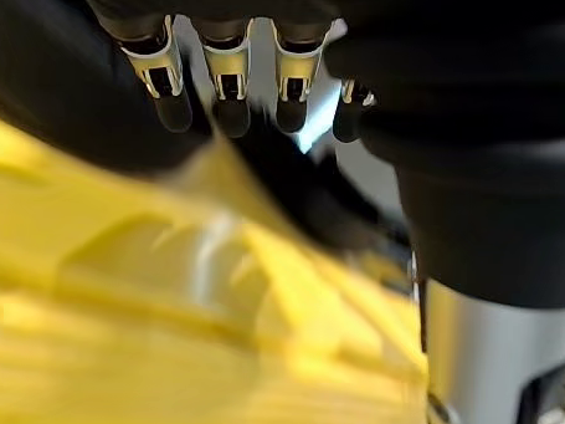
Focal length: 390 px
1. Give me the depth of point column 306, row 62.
Estimated at 152 mm.
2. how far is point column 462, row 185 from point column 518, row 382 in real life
~37 mm
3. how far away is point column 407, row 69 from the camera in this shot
It's roughly 53 mm from the lens.
